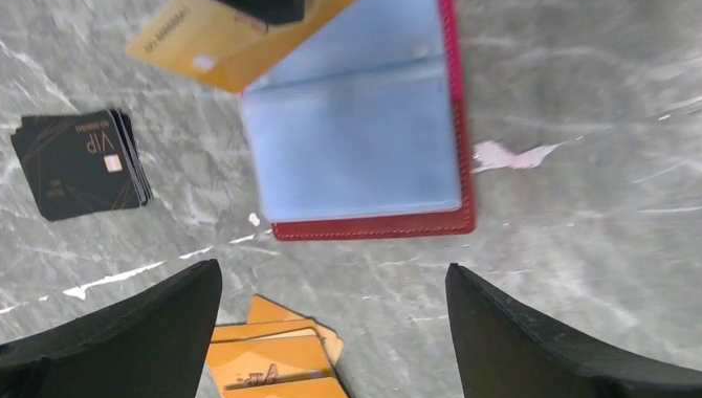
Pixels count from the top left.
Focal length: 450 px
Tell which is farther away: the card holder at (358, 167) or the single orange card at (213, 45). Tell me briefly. The farther one is the card holder.
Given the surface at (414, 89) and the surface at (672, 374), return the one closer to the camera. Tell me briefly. the surface at (672, 374)
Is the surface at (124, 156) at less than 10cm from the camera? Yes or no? no
